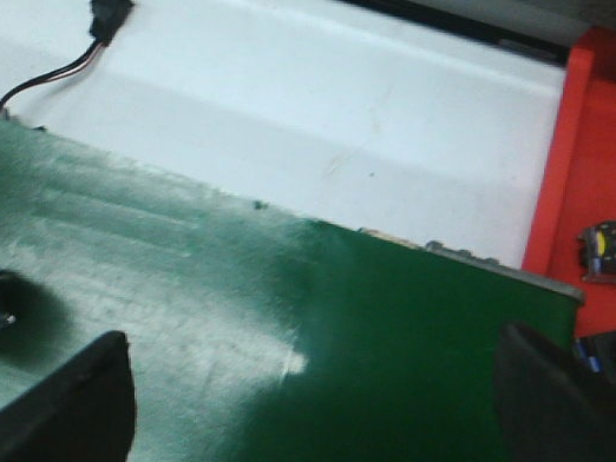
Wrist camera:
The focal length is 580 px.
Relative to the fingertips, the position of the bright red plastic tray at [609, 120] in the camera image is higher.
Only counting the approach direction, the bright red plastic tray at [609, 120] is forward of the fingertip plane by 27.6 cm.
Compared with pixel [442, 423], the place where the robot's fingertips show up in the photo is higher.
